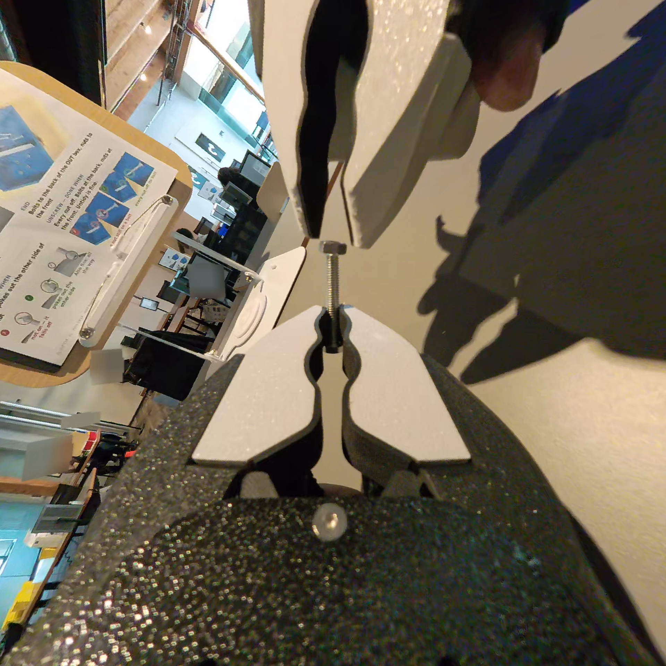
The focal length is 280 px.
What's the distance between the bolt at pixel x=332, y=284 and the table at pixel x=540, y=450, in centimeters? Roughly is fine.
10 centimeters or so.
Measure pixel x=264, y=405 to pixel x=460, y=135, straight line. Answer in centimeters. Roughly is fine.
I'd say 12 centimeters.
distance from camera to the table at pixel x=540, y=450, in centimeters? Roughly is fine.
Its depth is about 11 centimeters.
